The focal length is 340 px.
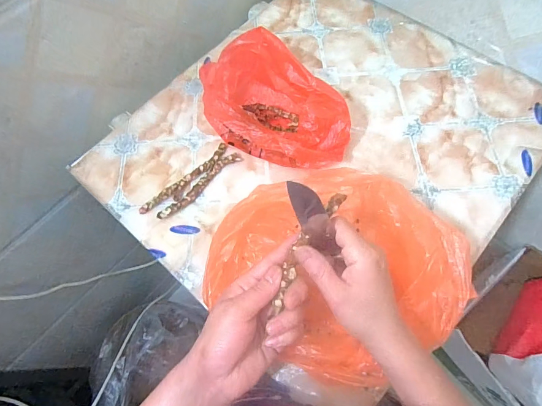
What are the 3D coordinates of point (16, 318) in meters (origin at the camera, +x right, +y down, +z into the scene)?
(-0.535, 0.242, 0.722)

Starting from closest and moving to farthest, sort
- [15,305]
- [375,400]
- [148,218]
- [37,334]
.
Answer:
[375,400], [148,218], [15,305], [37,334]

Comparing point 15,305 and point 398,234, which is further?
point 15,305

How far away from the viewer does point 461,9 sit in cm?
51.3

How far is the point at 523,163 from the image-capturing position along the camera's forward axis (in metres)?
0.464

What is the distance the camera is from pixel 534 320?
26.25 inches

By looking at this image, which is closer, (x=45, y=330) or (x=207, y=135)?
(x=207, y=135)

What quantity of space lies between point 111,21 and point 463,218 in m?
0.550

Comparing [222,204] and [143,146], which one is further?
[143,146]

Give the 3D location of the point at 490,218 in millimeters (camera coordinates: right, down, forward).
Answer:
(277, 19, 436)

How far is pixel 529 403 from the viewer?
0.618 m

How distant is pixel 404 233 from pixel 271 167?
198 mm

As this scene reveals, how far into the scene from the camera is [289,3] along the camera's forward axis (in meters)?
0.616

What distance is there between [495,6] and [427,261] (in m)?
0.396

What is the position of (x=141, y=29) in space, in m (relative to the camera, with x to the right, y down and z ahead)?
(-0.200, -0.269, 0.525)

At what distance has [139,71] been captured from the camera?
1.867 ft

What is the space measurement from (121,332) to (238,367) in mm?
798

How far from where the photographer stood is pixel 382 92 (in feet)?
1.722

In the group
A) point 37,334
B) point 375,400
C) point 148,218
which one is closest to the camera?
point 375,400

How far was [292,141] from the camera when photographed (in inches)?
16.93

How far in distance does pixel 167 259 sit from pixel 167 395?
0.613ft

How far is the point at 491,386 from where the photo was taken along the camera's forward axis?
0.703m

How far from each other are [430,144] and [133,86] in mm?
480
